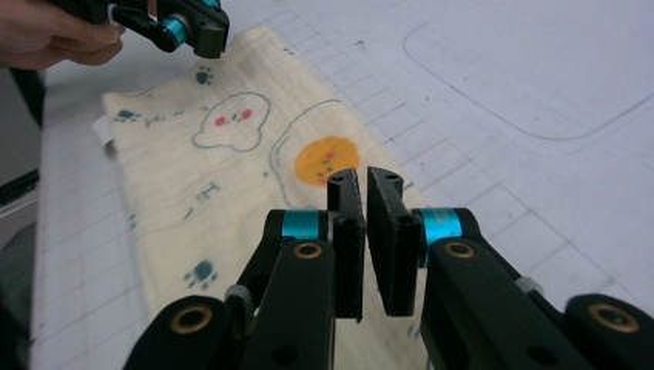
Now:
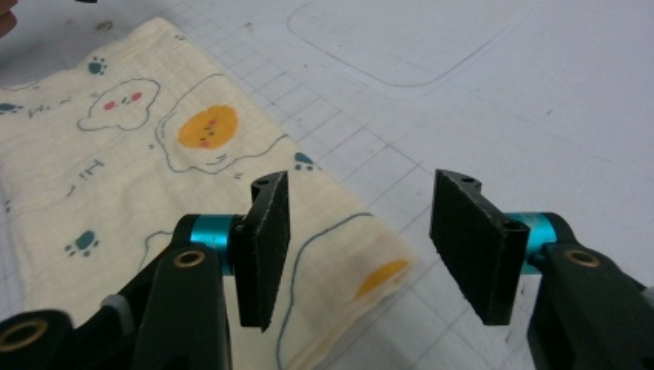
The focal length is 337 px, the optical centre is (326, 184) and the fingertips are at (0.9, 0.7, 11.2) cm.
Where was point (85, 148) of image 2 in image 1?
[200, 167]
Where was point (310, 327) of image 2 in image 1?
out of view
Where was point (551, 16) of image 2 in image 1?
out of view
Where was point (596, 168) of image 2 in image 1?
out of view
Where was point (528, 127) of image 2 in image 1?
out of view
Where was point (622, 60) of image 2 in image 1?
out of view
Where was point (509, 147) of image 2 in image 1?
out of view
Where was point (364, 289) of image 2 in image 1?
out of view
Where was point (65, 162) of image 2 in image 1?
[181, 180]
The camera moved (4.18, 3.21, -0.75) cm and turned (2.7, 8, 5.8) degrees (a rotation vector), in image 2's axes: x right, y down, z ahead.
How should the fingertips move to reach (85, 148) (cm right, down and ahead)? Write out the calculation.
Same point in image 1: (200, 167)
Lens distortion: small
With the camera's turn undone = (200, 167) rotated by (-2.7, -8, -5.8) degrees = (143, 198)
Disparity in x = 143 − 85 = 58 px
Pixels from centre = 143 − 326 = -183 px
Depth = (focal length × move right − pixels from centre × move ahead) / disparity = (337 × 4.18 − (-183) × (-0.75)) / 58 = (1408.66 − 137.25) / 58 = 1271.41 / 58 = 21.9 cm
Right of the camera ≈ -15.9 cm
Down from the camera ≈ -2.4 cm
Offset = (right, down, depth) − fingertips = (-15.9, -2.4, 21.9) − (0.9, 0.7, 11.2) = (-16.8, -3.1, 10.7) cm
If I closed now, would that point be between the fingertips? no
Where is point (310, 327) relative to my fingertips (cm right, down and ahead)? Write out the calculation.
Same point in image 1: out of view, so can't triangulate
Depth ≈ 12.8 cm
Right of the camera = (x − centre x) × depth / focal length = (310 − 326) × 12.8 / 337 = -0.6 cm
Down from the camera = (y − centre y) × depth / focal length = (327 − 184) × 12.8 / 337 = 5.4 cm
Offset = (right, down, depth) − fingertips = (-0.6, 5.4, 12.8) − (0.9, 0.7, 11.2) = (-1.5, 4.7, 1.6) cm
If I closed now, would that point be between the fingertips? no
